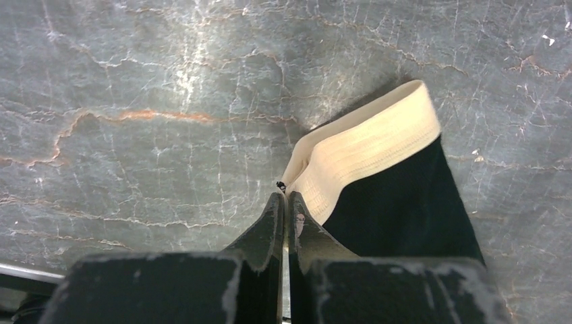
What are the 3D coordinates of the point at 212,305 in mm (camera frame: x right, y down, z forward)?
(-8, 15, 30)

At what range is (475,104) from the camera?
0.601ft

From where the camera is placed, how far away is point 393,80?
0.172 m

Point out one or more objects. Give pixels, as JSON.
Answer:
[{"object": "beige band", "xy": [368, 152]}]

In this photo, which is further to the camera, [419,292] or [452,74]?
[452,74]

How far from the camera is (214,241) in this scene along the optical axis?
0.735 ft

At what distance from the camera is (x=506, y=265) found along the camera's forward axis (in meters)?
0.262

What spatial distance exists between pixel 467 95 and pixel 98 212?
0.848 ft

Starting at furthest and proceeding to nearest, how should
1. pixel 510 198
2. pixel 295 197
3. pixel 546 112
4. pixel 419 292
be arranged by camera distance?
pixel 510 198 > pixel 546 112 > pixel 295 197 > pixel 419 292

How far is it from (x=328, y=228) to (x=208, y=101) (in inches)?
4.68

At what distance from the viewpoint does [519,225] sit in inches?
9.38

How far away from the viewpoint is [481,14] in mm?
158

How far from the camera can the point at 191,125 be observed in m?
0.177

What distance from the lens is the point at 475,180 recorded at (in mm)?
213

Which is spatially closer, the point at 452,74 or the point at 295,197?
the point at 295,197

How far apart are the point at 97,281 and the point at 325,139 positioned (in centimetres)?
15.3

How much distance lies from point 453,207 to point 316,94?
0.138 m

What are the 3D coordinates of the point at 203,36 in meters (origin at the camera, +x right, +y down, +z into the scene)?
(-0.046, -0.067, 0.154)
